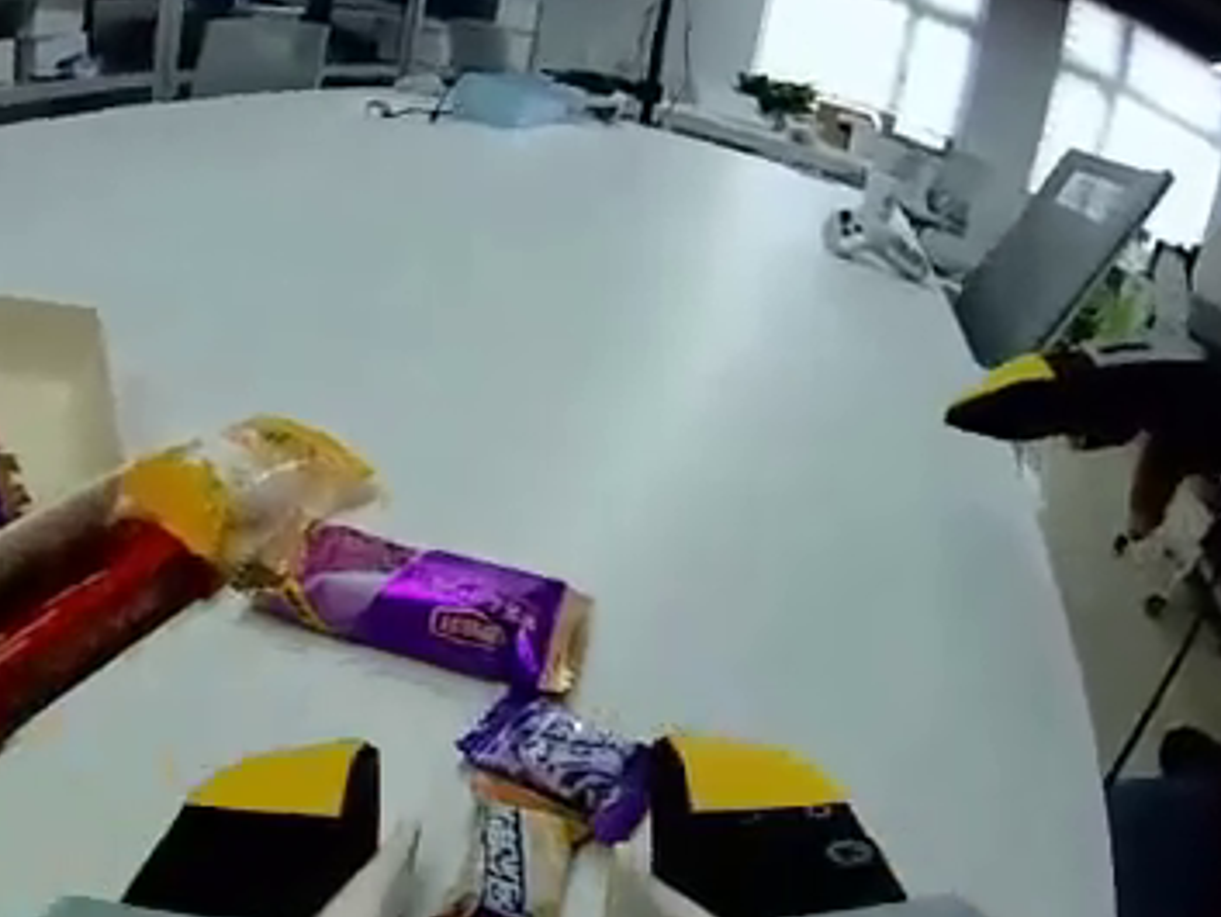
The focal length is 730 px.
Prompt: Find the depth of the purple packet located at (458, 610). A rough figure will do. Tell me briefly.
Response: In this image, the depth of the purple packet located at (458, 610) is roughly 17cm.

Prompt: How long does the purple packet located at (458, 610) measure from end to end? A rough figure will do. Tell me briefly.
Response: The true length of the purple packet located at (458, 610), not its pixel size, is 8cm.

